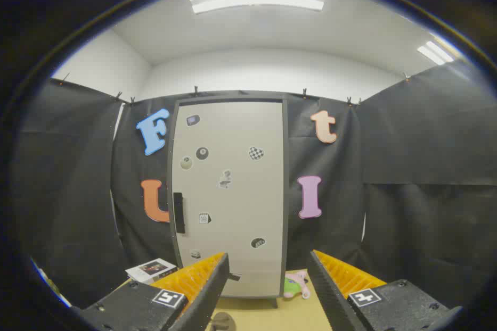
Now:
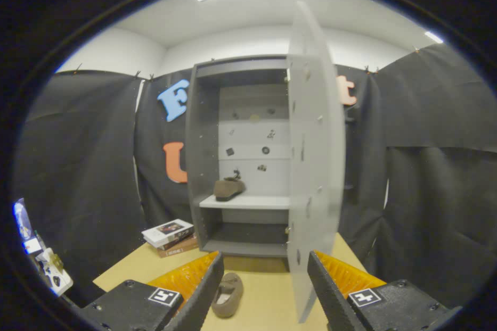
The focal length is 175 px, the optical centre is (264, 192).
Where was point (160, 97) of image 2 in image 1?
[138, 126]
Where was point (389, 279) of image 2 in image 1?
hidden
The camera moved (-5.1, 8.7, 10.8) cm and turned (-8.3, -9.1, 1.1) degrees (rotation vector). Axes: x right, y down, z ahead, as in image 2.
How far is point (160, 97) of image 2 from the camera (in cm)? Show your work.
In image 1: (138, 126)
Lens distortion: too large to triangulate
Estimated depth ≈ 91.0 cm
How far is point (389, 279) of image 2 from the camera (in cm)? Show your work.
In image 1: hidden, so can't triangulate
Estimated depth ≈ 86.7 cm
